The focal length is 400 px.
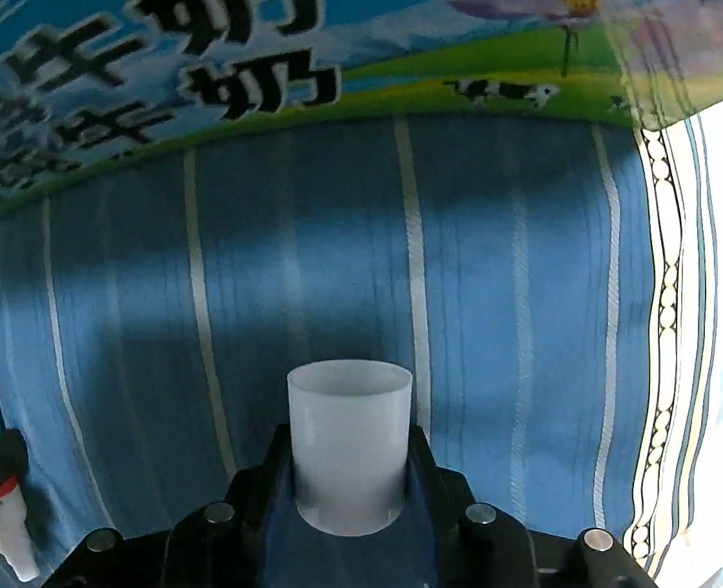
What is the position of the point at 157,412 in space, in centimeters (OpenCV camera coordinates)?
(-7.4, 4.2, 12.6)

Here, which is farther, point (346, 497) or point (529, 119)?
point (529, 119)

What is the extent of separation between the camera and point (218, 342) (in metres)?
0.124

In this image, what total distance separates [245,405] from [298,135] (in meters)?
0.090

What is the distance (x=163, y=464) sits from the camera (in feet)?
0.418

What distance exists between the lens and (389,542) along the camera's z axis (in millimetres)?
127

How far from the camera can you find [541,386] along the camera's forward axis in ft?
0.404

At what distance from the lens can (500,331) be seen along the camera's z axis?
0.401ft

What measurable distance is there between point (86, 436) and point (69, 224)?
8.5 centimetres

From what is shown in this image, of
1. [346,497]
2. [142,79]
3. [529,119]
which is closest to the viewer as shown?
[142,79]

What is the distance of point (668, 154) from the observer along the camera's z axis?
0.383 feet

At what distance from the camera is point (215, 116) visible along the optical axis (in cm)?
9.6

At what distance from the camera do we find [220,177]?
0.395 feet

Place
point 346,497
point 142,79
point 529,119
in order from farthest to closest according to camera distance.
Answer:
point 529,119
point 346,497
point 142,79

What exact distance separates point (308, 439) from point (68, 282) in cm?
11.3

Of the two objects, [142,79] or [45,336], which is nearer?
[142,79]

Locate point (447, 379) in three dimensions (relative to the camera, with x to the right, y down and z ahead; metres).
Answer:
(0.028, 0.027, 0.124)

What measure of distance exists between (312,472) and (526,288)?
0.281 ft

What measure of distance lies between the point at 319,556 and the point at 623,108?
0.193 m

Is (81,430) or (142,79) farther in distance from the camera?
(81,430)

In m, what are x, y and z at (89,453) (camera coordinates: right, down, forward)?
(-0.113, 0.063, 0.127)

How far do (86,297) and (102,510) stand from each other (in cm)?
9.5

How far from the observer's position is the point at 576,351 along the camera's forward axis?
12.2 centimetres
